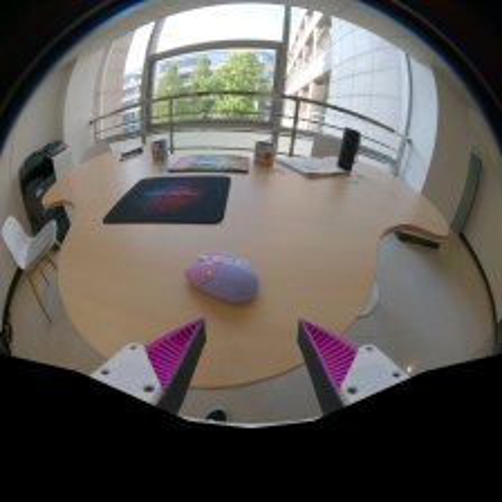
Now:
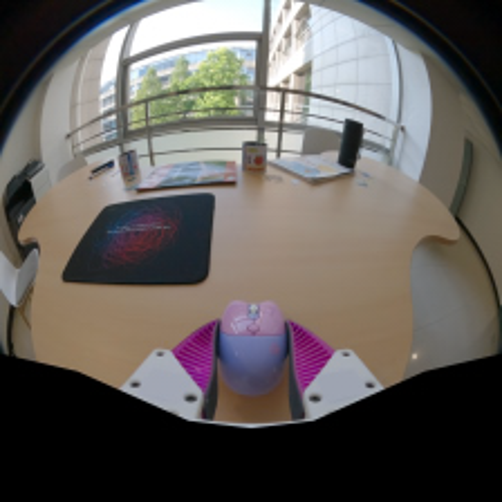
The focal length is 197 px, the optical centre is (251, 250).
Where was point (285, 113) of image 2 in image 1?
[299, 120]
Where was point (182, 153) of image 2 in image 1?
[201, 150]
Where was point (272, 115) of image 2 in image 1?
[287, 121]
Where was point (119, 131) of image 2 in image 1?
[143, 123]
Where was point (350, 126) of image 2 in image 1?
[348, 133]
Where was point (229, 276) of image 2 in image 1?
[237, 222]
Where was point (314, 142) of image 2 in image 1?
[322, 148]
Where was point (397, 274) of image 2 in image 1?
[366, 240]
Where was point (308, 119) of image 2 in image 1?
[323, 128]
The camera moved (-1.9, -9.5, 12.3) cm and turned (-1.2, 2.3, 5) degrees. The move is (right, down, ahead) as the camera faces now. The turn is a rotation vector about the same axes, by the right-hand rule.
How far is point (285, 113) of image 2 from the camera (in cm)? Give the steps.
In image 1: (299, 120)
Lens distortion: too large to triangulate
Estimated depth ≈ 145.6 cm
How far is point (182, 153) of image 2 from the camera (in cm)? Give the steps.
In image 1: (201, 150)
Lens distortion: too large to triangulate
Estimated depth ≈ 173.4 cm
